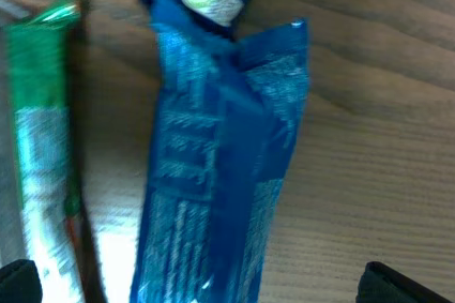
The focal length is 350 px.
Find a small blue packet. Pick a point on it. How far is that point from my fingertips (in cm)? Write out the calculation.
Where the fingertips would meet: pixel (193, 280), depth ≈ 9.5 cm
Small blue packet: pixel (234, 82), depth ≈ 9.9 cm
Ahead = object depth − fingertip depth = 9.9 − 9.5 = 0.4 cm
Right of the fingertips ≈ 1.2 cm
Down from the fingertips ≈ -5.5 cm
Straight-line distance = √(ahead² + right² + down²) = √(0.4² + 1.2² + (-5.5)²) = 5.6 cm
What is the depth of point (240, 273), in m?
0.10
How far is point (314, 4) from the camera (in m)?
0.14
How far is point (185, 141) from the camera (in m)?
0.10
